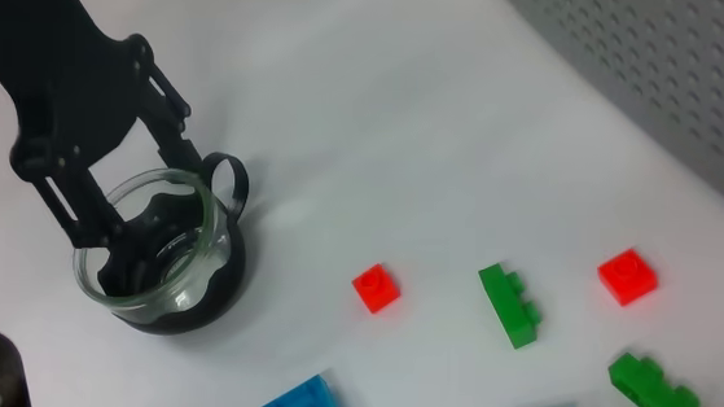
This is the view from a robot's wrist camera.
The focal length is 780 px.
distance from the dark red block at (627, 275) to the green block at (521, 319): 4 centimetres
